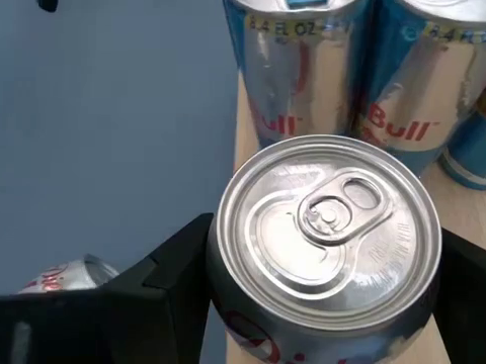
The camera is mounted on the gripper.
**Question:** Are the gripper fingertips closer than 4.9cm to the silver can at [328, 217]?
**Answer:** Yes.

